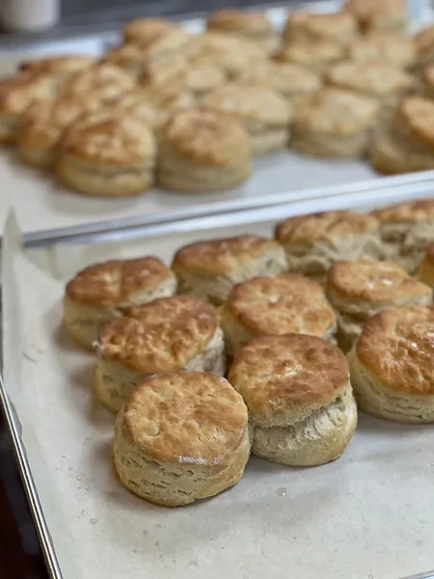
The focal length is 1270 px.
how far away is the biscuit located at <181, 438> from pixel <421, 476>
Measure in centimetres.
13.5 centimetres.
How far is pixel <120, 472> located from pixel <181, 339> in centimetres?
9.2 centimetres.
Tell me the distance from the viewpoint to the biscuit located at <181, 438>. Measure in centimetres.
65.0 centimetres.
